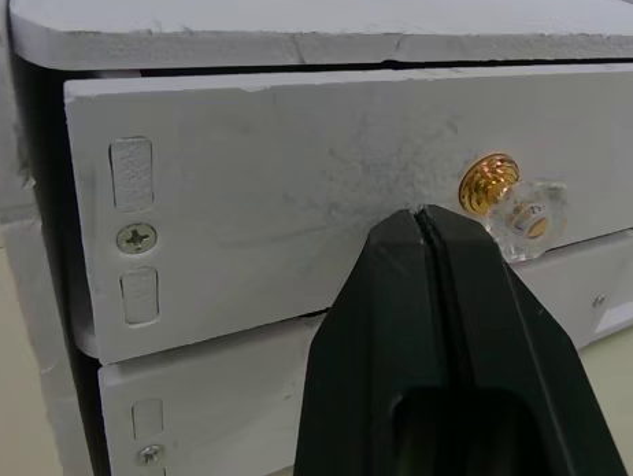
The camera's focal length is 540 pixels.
Let me know the length of the gold knob at column 493, row 173.
=> I make the gold knob at column 493, row 173 about 1.3 cm.
